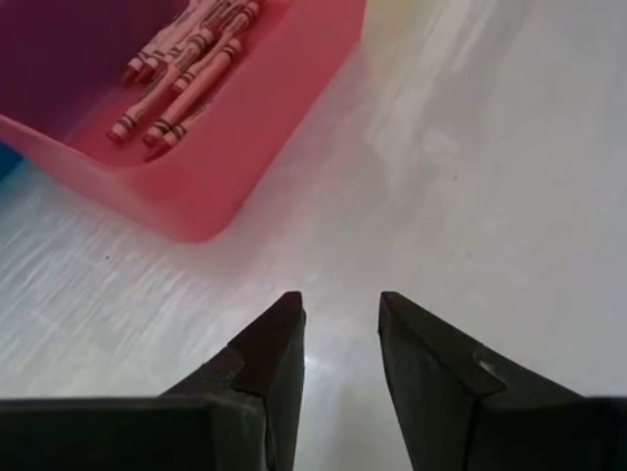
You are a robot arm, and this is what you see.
Which of pixel 222,369 and pixel 609,355 is the camera farther from? pixel 609,355
Which of pixel 199,378 and pixel 102,309 is the camera farther from? pixel 102,309
distance from camera to pixel 68,339? (Unit: cm) A rough figure will do. Just the number. 17
7 cm — is pixel 235,143 closer than that to the camera? No
how far is pixel 68,339 from pixel 102,309 in real life
(Unit: cm) A rough figure will do. Just the number. 2
